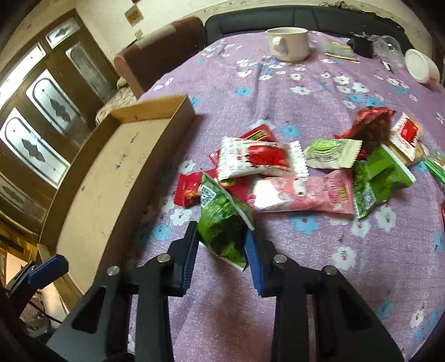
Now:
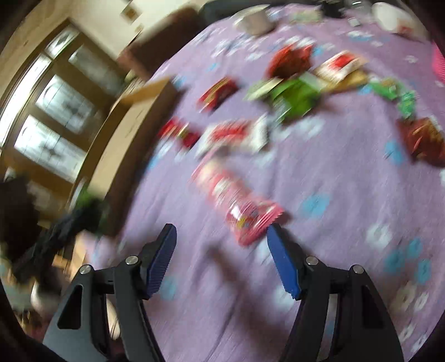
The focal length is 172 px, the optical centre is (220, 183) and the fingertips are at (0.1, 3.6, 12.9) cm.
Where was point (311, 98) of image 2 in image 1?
[398, 185]
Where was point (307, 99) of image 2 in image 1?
[391, 185]
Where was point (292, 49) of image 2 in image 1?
[384, 112]
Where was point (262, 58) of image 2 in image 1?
[314, 96]
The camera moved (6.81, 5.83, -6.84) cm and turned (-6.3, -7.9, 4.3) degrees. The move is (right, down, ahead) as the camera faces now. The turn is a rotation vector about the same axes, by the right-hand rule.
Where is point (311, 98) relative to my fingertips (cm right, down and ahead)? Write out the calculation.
In image 1: (398, 185)
Lens distortion: too large to triangulate
Estimated depth ≈ 12.9 cm
Right of the camera ≈ 8.5 cm
Down from the camera ≈ -7.9 cm
From the fingertips = (right, down, depth) - fingertips = (8.5, -7.9, 12.9) - (0.1, 3.6, 12.9) = (8.4, -11.5, 0.0) cm
If I closed now, would that point be between the fingertips? no
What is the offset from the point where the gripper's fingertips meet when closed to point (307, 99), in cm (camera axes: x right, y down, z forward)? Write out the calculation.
In image 1: (391, 185)
Lens distortion: too large to triangulate
Estimated depth ≈ 13.2 cm
Right of the camera ≈ 8.1 cm
Down from the camera ≈ -7.8 cm
From the fingertips = (right, down, depth) - fingertips = (8.1, -7.8, 13.2) - (0.1, 3.6, 12.9) = (8.0, -11.4, 0.3) cm
If I closed now, would that point be between the fingertips? no
